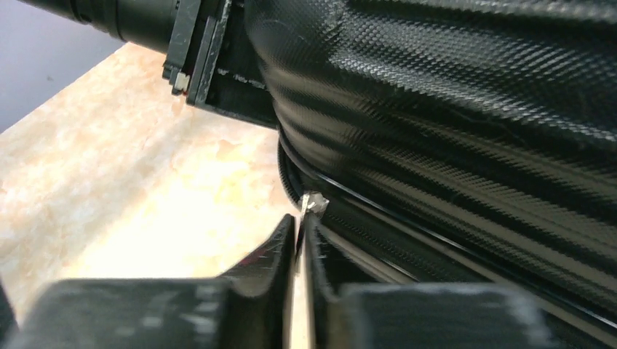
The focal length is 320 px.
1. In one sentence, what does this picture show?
A gripper is at the zipper pull of a black ribbed item that looks like a bag, above a pale beige surface.
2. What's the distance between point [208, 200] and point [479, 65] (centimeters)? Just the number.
28.1
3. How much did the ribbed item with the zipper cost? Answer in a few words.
Can't tell from the photo.
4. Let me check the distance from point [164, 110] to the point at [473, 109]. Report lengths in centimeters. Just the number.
39.8
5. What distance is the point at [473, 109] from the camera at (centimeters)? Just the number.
7.4
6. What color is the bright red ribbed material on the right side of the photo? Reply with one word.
Black
